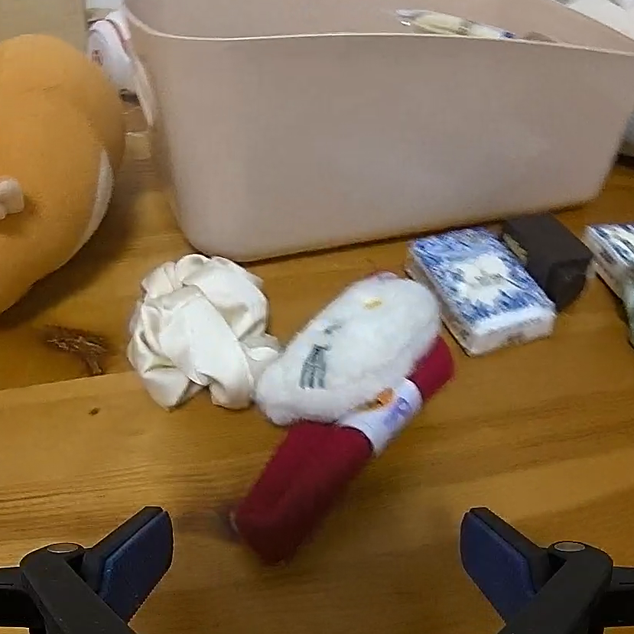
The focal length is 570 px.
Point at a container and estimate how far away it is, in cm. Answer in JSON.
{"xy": [388, 133], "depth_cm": 23.2}
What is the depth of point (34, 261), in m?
0.212
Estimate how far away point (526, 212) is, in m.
0.313
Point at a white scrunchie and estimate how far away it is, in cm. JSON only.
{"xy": [189, 332], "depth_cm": 19.3}
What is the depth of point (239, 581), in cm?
17.6
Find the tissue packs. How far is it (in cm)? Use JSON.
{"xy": [485, 288], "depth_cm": 24.9}
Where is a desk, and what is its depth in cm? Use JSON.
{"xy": [586, 460], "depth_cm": 21.2}
